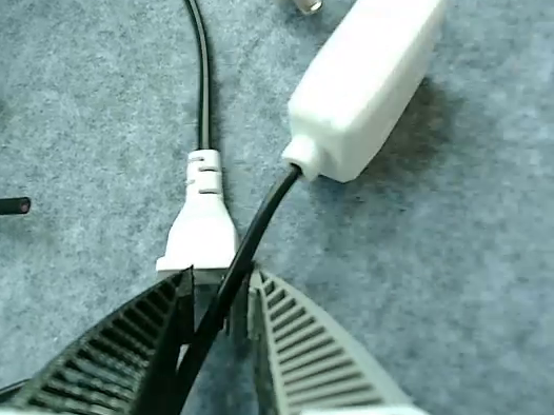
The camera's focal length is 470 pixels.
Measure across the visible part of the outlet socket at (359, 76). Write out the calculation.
Actual size ~ 2.8 cm
Edge pixels: (318, 51), (406, 105)
Size in pixels = sqrt((406 - 318)**2 + (105 - 51)**2) = 103 px
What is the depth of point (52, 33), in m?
0.173
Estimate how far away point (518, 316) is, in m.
0.116
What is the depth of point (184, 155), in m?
0.146
